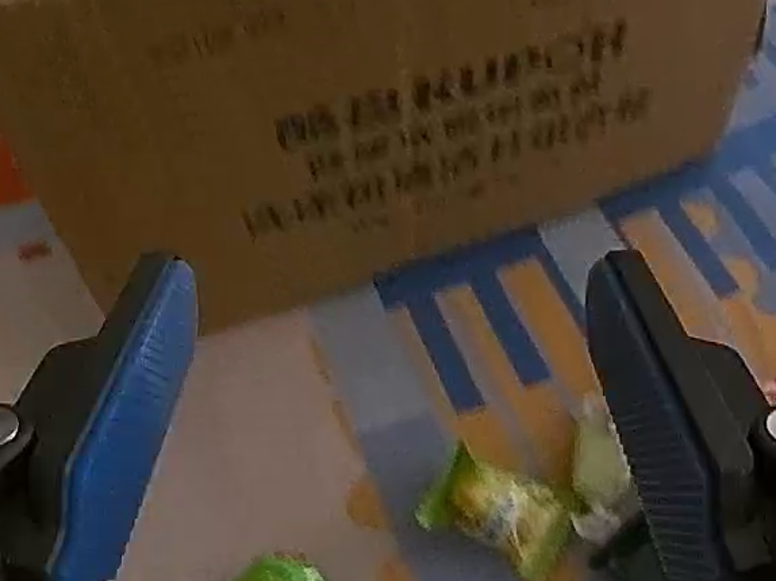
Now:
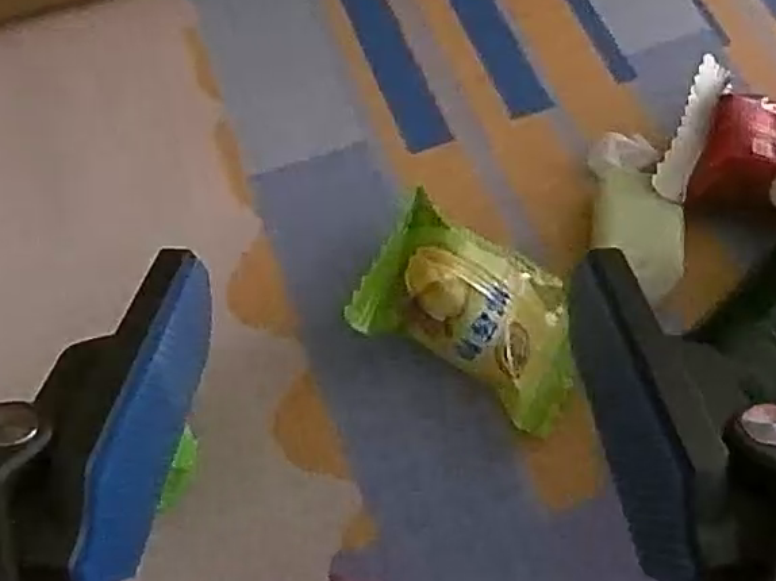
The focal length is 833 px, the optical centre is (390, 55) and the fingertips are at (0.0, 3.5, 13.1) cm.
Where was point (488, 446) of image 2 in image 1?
out of view
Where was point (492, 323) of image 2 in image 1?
[505, 520]
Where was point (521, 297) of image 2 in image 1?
[523, 504]
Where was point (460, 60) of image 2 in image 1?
[489, 348]
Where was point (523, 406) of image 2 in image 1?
[526, 566]
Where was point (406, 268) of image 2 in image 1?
[452, 490]
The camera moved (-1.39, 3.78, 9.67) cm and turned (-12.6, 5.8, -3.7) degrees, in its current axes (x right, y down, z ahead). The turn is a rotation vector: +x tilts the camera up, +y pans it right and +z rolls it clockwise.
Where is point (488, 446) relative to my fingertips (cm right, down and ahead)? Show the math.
In image 1: out of view, so can't triangulate
Depth: about 13.3 cm
Right of the camera: about 1.7 cm
Down from the camera: about 6.8 cm
Offset = (right, down, depth) - fingertips = (1.7, 6.8, 13.3) - (0.0, 3.5, 13.1) = (1.7, 3.3, 0.2) cm
Between the fingers? no
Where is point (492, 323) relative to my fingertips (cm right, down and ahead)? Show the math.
In image 1: (505, 520)
Lens distortion: too large to triangulate
Depth: about 13.2 cm
Right of the camera: about 1.7 cm
Down from the camera: about 4.4 cm
Offset = (right, down, depth) - fingertips = (1.7, 4.4, 13.2) - (0.0, 3.5, 13.1) = (1.7, 0.9, 0.1) cm
Between the fingers? yes
